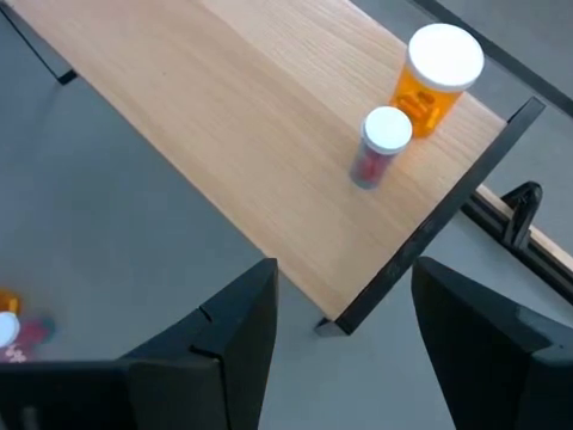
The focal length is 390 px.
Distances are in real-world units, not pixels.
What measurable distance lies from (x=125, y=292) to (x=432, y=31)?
0.343m

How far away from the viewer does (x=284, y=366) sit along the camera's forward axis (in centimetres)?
36.2

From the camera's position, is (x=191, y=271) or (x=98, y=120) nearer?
(x=191, y=271)

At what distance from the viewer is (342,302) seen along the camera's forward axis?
0.236 m

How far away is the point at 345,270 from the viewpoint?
0.242 m

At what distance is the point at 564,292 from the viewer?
0.372 meters

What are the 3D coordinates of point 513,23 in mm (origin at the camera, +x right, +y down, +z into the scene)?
(967, -816, 1570)

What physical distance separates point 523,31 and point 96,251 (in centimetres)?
184.5

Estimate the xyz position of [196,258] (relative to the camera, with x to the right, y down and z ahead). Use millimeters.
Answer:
(-89, 43, 396)

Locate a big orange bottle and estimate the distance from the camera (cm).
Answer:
[439,74], 21.2 cm

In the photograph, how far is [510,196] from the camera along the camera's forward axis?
16.06 inches

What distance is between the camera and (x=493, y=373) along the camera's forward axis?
0.067 meters

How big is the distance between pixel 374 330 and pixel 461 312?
1.025ft

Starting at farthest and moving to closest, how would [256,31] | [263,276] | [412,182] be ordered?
[256,31], [412,182], [263,276]

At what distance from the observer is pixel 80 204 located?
1.360 feet

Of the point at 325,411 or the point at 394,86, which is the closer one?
the point at 394,86

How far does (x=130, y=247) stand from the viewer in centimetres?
40.0

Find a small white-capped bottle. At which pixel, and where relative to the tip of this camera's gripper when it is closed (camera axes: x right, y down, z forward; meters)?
[380, 147], offset (0.031, -0.054, 0.095)

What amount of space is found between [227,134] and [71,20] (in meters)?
0.155
